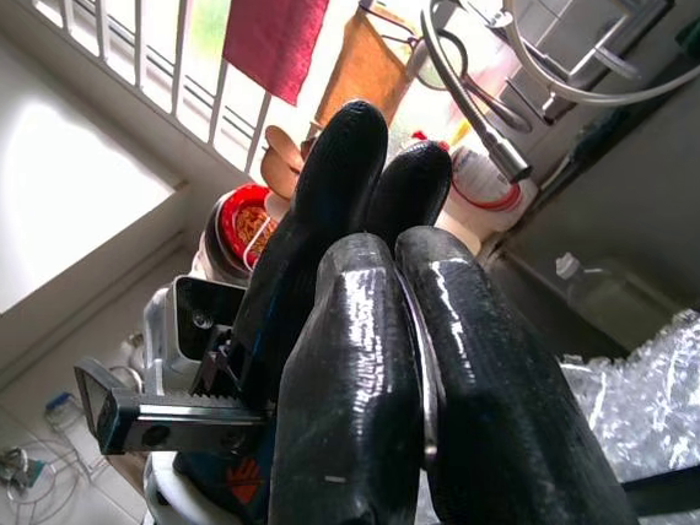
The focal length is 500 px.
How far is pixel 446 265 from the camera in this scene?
7.7 cm

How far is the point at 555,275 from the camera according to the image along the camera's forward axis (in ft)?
2.159

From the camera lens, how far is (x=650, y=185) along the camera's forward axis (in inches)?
20.56

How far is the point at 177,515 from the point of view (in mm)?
136

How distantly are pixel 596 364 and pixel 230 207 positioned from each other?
724 mm

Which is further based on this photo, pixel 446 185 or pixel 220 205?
pixel 220 205

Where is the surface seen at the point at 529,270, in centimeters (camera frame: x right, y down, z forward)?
(24.7, 1.1, 66.9)

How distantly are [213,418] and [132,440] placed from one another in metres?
0.019

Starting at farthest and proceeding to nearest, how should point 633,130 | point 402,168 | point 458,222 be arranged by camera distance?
point 458,222
point 633,130
point 402,168

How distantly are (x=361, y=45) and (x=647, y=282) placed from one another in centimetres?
48.5

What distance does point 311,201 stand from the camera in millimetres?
128

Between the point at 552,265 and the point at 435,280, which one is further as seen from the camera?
the point at 552,265

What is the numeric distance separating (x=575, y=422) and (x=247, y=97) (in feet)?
3.034

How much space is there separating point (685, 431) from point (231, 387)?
12.1 centimetres

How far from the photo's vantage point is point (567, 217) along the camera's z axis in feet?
1.974

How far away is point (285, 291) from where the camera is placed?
5.14 inches

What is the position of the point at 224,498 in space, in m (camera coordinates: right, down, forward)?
(-0.036, 0.067, 0.136)

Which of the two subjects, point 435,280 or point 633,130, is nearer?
point 435,280

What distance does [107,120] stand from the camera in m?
1.045

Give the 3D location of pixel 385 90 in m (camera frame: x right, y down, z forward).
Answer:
(0.050, -0.254, 0.712)

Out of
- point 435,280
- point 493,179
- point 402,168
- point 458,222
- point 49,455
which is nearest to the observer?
point 435,280

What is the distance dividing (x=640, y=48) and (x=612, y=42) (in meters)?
0.030

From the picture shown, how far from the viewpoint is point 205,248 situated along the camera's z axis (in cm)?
84.9
